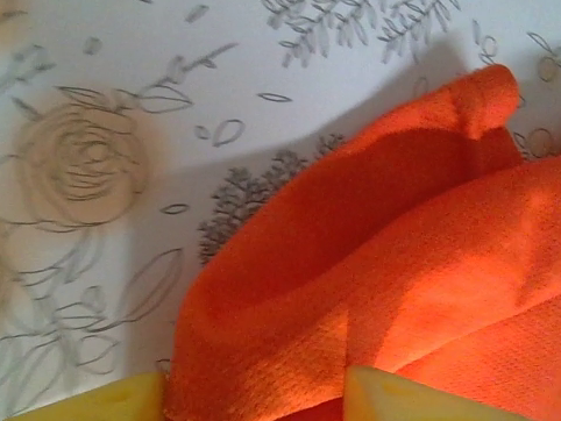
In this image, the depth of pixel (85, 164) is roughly 4 inches.
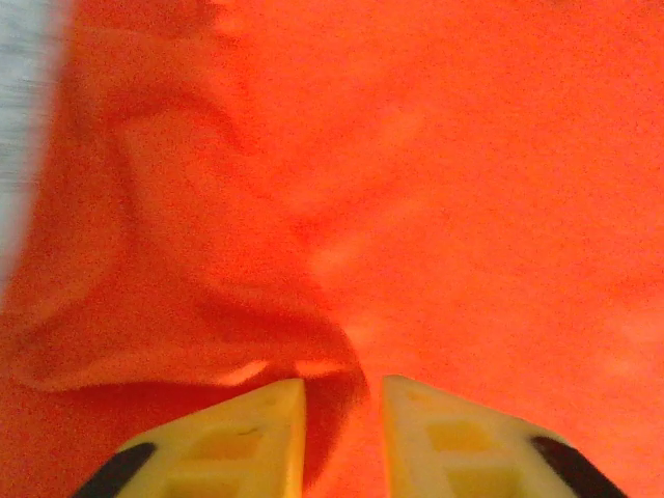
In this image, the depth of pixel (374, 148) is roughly 7 inches.
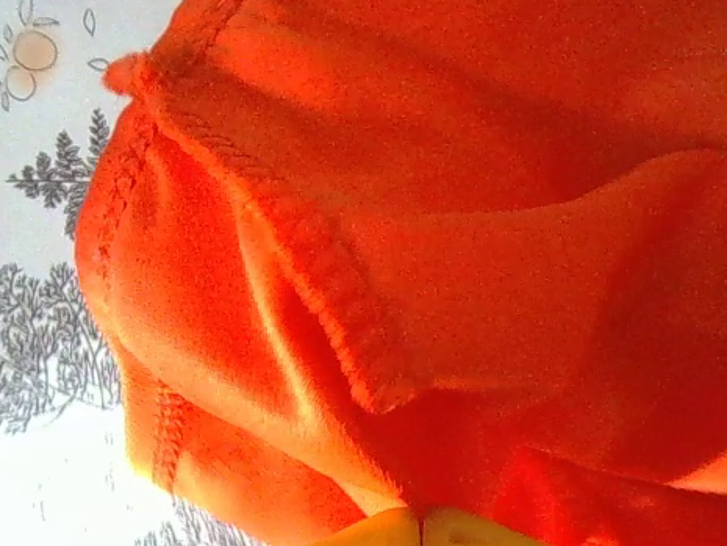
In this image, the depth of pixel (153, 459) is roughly 6 inches.
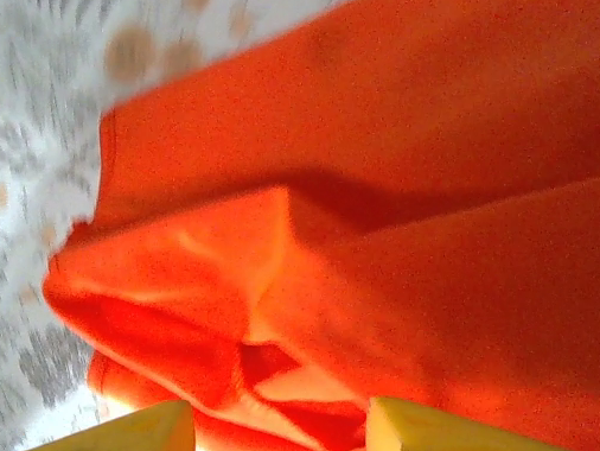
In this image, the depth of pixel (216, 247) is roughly 8 inches.
